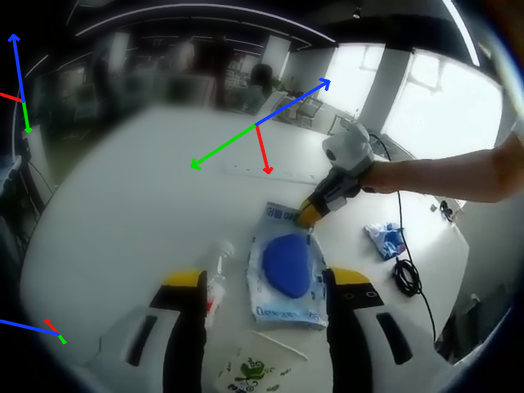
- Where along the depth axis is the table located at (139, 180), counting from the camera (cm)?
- ~29.7 cm
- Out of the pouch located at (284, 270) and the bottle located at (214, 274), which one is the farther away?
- the pouch
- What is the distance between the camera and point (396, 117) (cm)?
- ~194.6 cm
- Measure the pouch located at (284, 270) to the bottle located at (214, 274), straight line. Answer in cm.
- ~10.8 cm
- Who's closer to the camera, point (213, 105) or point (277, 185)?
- point (277, 185)
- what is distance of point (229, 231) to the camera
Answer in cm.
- ~27.8 cm
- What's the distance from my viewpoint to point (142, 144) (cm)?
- ~40.3 cm
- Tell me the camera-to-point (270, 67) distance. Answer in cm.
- ~144.8 cm
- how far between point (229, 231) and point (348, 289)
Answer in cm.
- ~22.6 cm
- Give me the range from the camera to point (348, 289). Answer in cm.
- ~7.9 cm
